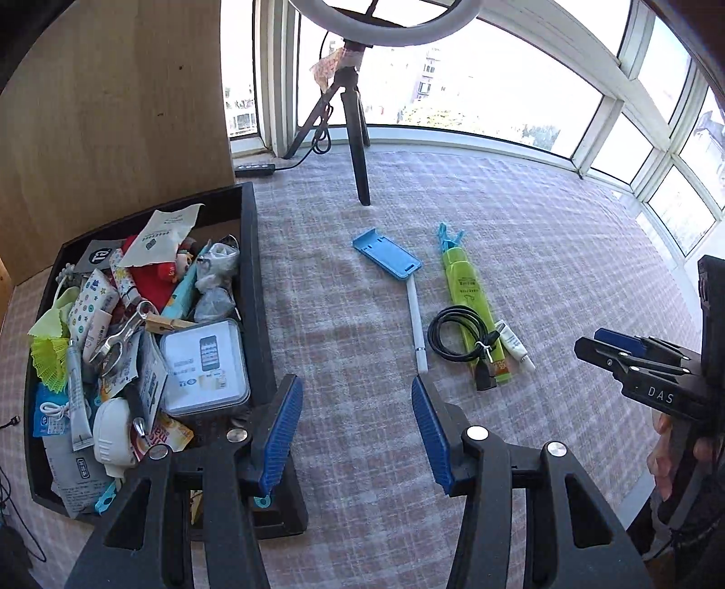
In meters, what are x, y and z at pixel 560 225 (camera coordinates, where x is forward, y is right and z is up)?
(0.416, 0.391, 0.158)

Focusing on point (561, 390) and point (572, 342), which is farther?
point (572, 342)

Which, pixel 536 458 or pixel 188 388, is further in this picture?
pixel 188 388

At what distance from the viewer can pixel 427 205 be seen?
37.3 centimetres

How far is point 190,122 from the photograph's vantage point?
234mm

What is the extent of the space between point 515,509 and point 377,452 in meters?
0.153

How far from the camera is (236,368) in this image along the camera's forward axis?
0.576 ft

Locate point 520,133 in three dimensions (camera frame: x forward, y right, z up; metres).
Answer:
(0.523, 0.419, 0.447)

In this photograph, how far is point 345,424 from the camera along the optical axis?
0.215 meters

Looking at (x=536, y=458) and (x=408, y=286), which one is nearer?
(x=536, y=458)

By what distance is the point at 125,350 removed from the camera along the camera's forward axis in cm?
17.3

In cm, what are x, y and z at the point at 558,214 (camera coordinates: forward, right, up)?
(43.5, 40.9, 18.8)

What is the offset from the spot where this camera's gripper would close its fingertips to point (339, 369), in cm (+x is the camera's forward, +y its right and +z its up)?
(11.0, -1.6, -1.9)

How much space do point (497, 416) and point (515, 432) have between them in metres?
0.028

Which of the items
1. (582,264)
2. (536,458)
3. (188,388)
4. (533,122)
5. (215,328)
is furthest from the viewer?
(533,122)

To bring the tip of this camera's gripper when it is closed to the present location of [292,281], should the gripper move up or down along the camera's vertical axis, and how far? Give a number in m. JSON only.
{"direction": "up", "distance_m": 0.061}

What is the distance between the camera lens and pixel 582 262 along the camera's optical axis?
370mm

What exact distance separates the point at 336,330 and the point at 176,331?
14.2cm

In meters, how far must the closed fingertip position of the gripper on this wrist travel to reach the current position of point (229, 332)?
0.113

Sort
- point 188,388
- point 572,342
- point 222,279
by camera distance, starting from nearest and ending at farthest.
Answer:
point 188,388, point 222,279, point 572,342

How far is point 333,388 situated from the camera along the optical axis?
0.757 feet

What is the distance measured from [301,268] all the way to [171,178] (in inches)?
8.74

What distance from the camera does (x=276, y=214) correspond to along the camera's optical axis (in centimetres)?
33.2

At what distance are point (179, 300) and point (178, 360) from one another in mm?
65

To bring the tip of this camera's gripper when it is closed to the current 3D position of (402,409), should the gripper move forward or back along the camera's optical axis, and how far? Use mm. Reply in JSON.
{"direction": "forward", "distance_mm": 96}

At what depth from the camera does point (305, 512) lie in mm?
162

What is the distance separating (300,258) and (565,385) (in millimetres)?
341
